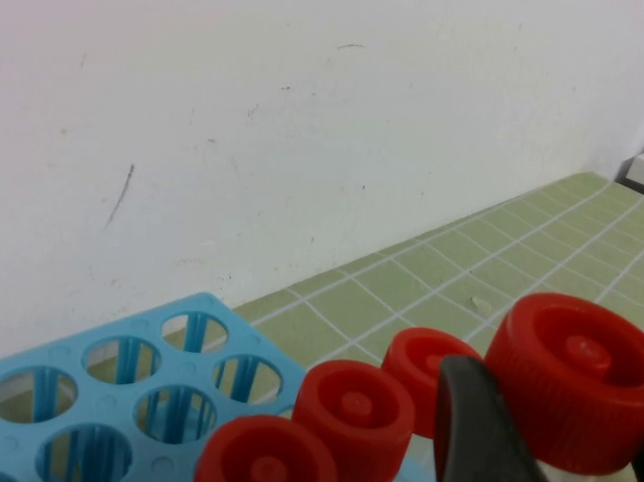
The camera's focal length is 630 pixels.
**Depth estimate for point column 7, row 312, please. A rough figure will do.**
Roughly 25cm from the viewpoint.

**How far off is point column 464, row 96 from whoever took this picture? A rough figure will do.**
Its depth is about 42cm.

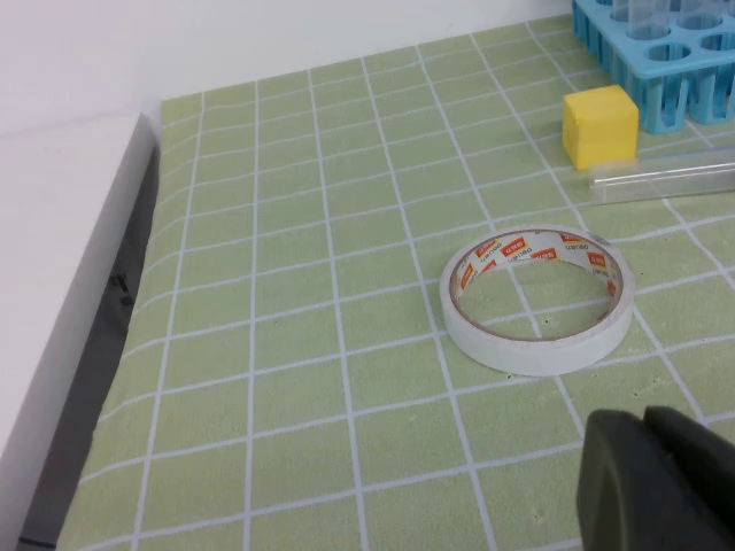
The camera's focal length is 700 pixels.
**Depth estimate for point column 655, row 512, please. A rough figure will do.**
Roughly 8cm from the viewpoint.

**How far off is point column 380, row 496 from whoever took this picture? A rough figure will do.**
Its depth is about 31cm.

